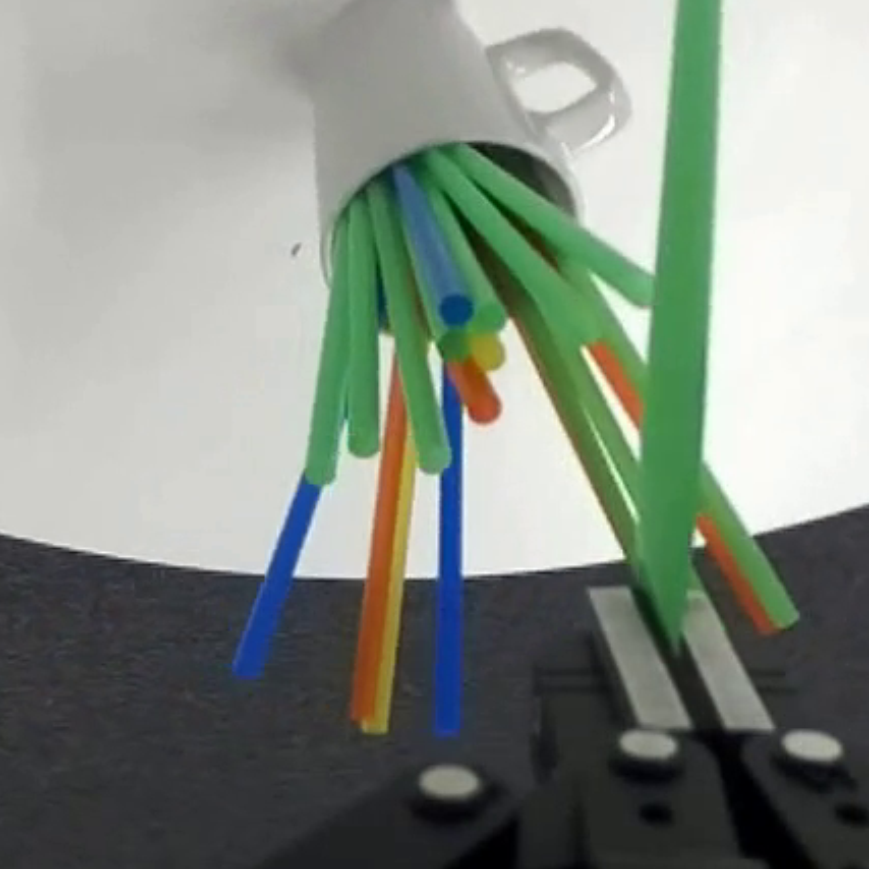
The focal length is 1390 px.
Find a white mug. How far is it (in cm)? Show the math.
Position in the image: (418, 86)
Endpoints: (315, 122), (624, 83)
Apparent size = √((624 - 315)² + (122 - 83)²) = 311 px
True size ≈ 10.3 cm
Depth = focal length · true size / apparent size = 1390 · 10.3 / 311 = 46.0 cm
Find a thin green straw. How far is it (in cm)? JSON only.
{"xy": [355, 245], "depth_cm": 43.6}
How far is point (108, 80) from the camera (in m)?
0.511
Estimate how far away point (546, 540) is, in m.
0.788
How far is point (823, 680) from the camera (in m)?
2.570
